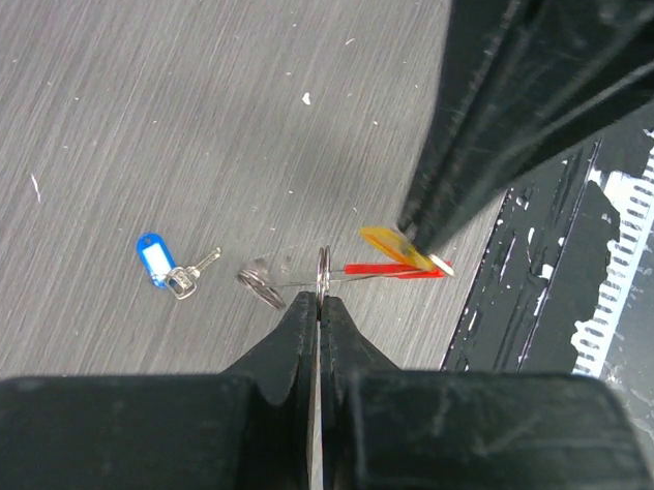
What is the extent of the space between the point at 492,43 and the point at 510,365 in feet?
1.101

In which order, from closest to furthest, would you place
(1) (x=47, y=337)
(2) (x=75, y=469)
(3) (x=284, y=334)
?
(2) (x=75, y=469), (3) (x=284, y=334), (1) (x=47, y=337)

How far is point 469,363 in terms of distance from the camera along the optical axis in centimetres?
37.4

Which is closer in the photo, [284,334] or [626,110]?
[284,334]

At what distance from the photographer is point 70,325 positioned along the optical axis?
0.366 m

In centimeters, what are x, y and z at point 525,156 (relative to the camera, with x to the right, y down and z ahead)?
(5.4, -2.4, 12.2)

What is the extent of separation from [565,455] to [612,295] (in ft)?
1.374

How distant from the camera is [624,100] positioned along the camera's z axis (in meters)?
0.124

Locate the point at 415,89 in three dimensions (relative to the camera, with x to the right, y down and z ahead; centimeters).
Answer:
(7.7, -13.6, 39.1)

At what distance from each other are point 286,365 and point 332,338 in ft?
0.062

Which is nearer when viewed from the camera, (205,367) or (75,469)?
(75,469)

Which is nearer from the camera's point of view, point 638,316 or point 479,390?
point 479,390

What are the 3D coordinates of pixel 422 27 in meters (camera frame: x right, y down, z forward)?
(0.085, -0.193, 0.396)

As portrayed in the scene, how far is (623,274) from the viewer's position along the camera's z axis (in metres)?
0.383

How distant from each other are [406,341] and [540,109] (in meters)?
0.301

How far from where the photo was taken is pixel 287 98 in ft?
1.270

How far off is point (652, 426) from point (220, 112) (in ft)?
1.484

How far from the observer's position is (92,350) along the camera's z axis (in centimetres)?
36.5

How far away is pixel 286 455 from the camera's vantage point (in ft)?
0.181

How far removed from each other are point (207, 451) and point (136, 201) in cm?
38.0

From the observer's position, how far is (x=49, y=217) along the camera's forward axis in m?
0.372

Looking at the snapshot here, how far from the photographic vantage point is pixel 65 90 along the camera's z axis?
0.381 m

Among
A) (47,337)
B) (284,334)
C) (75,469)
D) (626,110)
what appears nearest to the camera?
(75,469)
